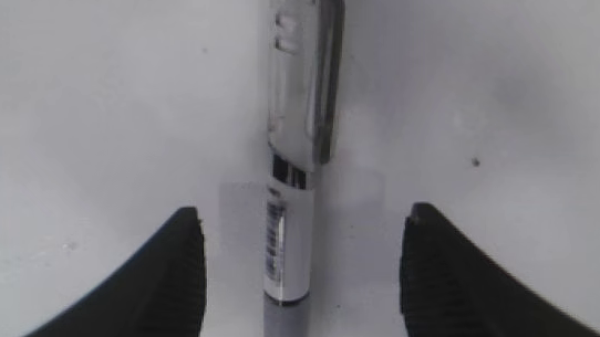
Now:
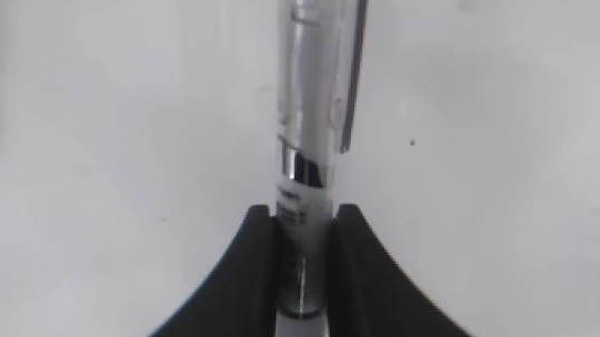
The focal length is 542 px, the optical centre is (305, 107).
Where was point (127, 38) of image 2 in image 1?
[97, 85]
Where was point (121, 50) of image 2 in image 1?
[92, 101]
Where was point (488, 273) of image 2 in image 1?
[590, 306]
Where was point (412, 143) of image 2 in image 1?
[475, 163]
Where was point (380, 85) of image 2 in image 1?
[422, 99]
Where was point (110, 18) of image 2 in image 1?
[70, 64]
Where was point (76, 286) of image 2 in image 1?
out of view
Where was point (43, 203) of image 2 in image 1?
[42, 285]
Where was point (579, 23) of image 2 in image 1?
out of view
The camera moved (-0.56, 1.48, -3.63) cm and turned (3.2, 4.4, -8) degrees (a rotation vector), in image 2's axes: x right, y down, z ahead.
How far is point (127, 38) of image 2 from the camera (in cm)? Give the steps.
Same point in image 1: (97, 85)
Lens distortion: small
With the camera's turn undone = (97, 85) rotated by (-3.2, -4.4, 8) degrees = (52, 82)
Shift in x = 52 − 127 = -75 px
Pixels from centre = 52 − 305 = -253 px
Depth = (focal length × move right − pixels from centre × move ahead) / shift = (542 × (-0.56) − (-253) × (-3.63)) / (-75) = (-303.52 − 918.39) / (-75) = -1221.91 / (-75) = 16.3 cm
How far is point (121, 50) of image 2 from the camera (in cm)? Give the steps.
Same point in image 1: (92, 101)
Lens distortion: small
With the camera's turn undone = (92, 101) rotated by (-3.2, -4.4, 8) degrees = (44, 98)
Shift in x = 44 − 121 = -77 px
Pixels from centre = 44 − 305 = -261 px
Depth = (focal length × move right − pixels from centre × move ahead) / shift = (542 × (-0.56) − (-261) × (-3.63)) / (-77) = (-303.52 − 947.43) / (-77) = -1250.95 / (-77) = 16.2 cm
